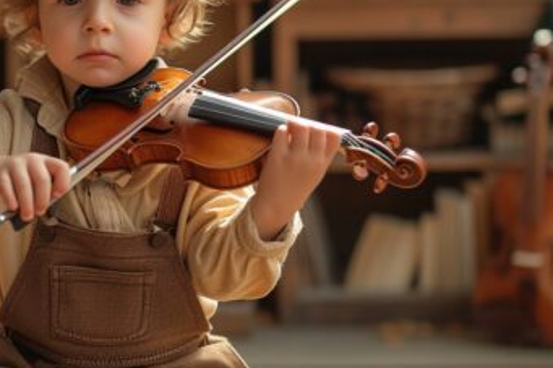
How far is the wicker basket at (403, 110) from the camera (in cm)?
312.1
